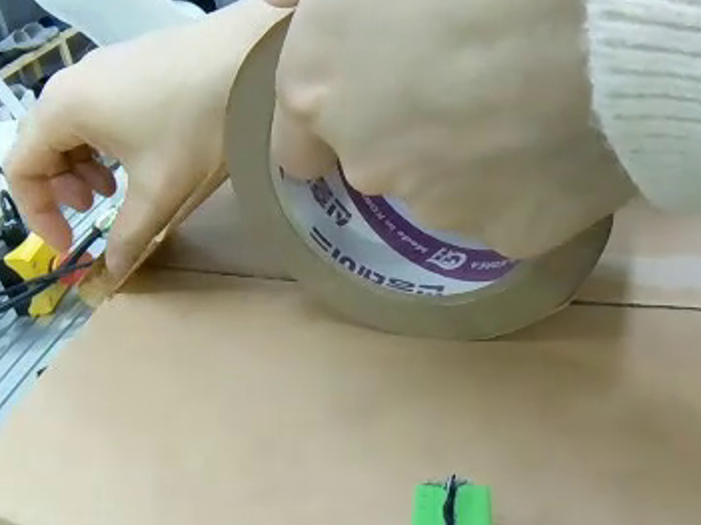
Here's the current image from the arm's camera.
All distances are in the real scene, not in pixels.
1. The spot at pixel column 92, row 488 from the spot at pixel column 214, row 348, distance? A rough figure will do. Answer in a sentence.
A straight line from the spot at pixel column 92, row 488 to the spot at pixel column 214, row 348 would be 2 in long.
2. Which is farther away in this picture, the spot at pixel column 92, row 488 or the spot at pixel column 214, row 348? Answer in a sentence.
Ranking the spot at pixel column 92, row 488 and the spot at pixel column 214, row 348 by depth, the farther comes out as the spot at pixel column 214, row 348.
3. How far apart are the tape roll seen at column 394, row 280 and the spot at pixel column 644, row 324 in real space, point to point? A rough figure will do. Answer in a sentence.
The estimated distance from the spot at pixel column 644, row 324 to the tape roll seen at column 394, row 280 is 3 in.
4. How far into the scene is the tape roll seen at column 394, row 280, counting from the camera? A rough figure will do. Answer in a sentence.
As far as I can tell, the tape roll seen at column 394, row 280 is 9 in from the camera.
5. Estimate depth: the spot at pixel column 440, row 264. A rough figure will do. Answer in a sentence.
Seen from the camera, the spot at pixel column 440, row 264 lies at a depth of 9 in.
